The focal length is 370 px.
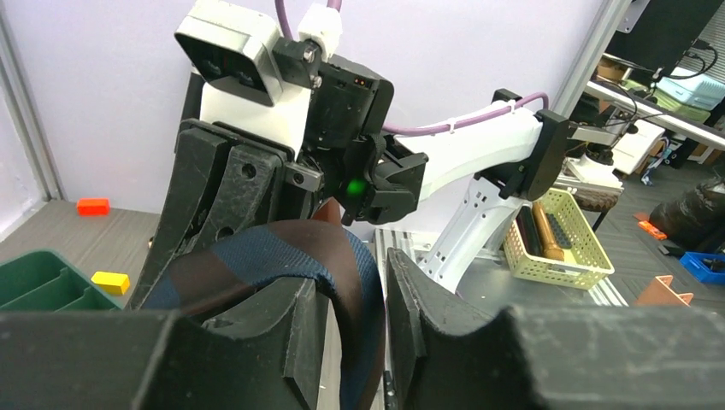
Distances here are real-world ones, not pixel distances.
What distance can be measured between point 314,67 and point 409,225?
0.762 meters

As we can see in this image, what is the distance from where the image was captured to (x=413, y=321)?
0.073 m

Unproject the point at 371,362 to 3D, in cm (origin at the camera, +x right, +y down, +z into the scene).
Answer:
(0.3, 5.1, 12.1)

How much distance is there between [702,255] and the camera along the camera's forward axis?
2.523m

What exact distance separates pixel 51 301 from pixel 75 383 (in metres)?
0.699

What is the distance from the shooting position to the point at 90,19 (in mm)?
627

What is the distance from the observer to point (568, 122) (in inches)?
16.20

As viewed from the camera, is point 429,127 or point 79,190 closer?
point 429,127

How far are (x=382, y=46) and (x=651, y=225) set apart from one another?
10.368ft

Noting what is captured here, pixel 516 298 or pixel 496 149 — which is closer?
pixel 496 149

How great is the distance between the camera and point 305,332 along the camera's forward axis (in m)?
0.084

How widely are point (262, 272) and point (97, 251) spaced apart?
29.62 inches

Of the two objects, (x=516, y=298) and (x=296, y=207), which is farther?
(x=516, y=298)

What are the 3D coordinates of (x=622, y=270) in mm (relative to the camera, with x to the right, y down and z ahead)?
(1674, 415, 2353)

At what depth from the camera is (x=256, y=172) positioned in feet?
0.573

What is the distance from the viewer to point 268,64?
0.168 m

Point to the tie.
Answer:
(282, 248)

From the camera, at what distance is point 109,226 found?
751 mm
